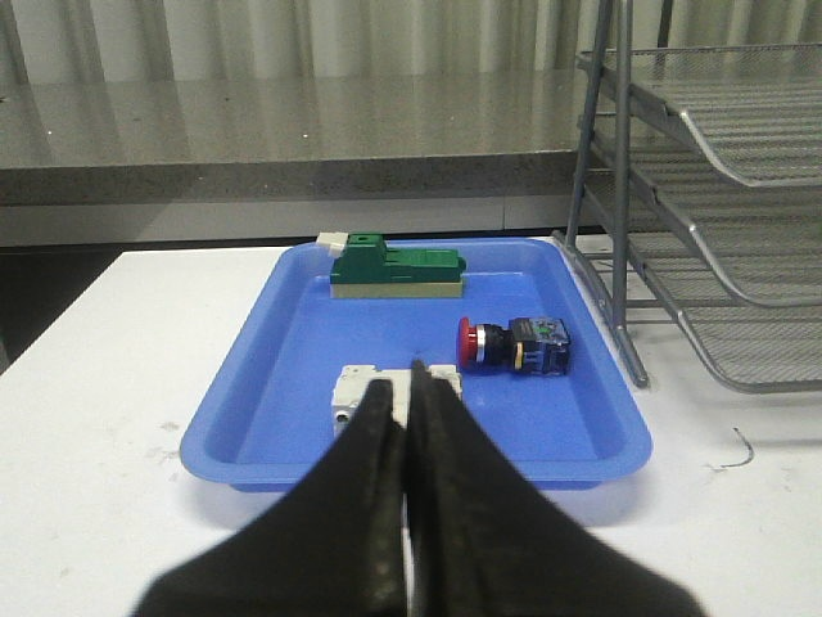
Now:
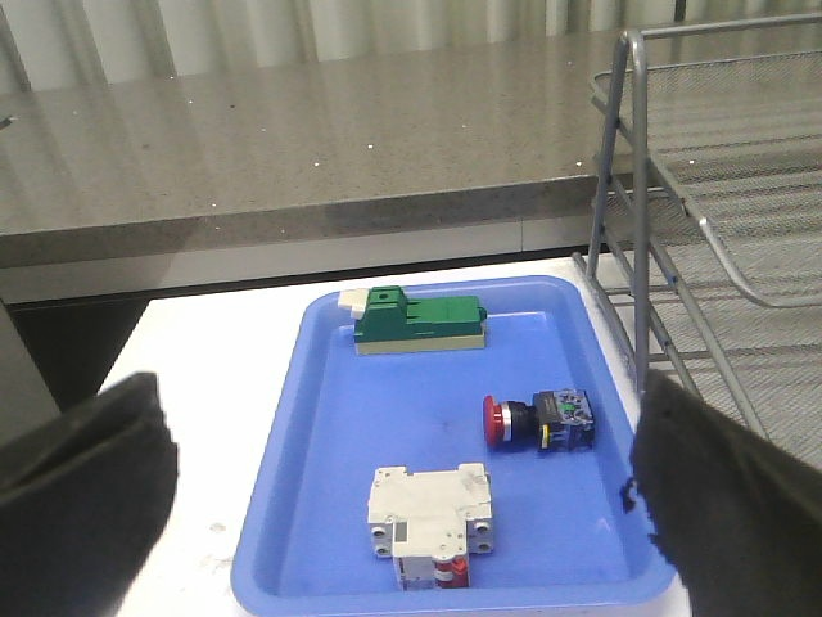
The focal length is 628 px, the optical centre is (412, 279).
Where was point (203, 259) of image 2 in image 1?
[182, 212]
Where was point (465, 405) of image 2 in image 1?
[439, 339]
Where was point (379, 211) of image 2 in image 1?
[364, 173]
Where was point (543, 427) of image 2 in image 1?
[518, 345]
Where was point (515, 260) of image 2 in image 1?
[496, 235]
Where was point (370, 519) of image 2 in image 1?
[335, 403]
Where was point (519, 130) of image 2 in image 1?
[505, 122]
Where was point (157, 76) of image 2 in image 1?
[154, 80]
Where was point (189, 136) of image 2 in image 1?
[180, 116]
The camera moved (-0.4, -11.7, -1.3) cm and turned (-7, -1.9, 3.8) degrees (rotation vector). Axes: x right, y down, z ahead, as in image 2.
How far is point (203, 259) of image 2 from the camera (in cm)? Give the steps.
Same point in image 1: (182, 212)
Lens distortion: small
Corrected for the turn = (182, 212) rotated by (7, 1.9, -3.8) degrees = (195, 149)
Parallax in y = 149 − 259 = -110 px
Pixels from centre = 149 − 279 = -130 px
Depth = (focal length × move down − pixels from centre × move ahead) / parallax = (628 × (-11.7) − (-130) × (-1.3)) / (-110) = (-7347.6 − 169) / (-110) = -7516.6 / (-110) = 68.3 cm
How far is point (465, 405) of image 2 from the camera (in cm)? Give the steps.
Same point in image 1: (439, 339)
Lens distortion: small
Corrected for the turn = (439, 339) rotated by (7, 1.9, -3.8) degrees = (461, 260)
Parallax in y = 260 − 405 = -145 px
Pixels from centre = 260 − 279 = -19 px
Depth = (focal length × move down − pixels from centre × move ahead) / parallax = (628 × (-11.7) − (-19) × (-1.3)) / (-145) = (-7347.6 − 24.7) / (-145) = -7372.3 / (-145) = 50.8 cm
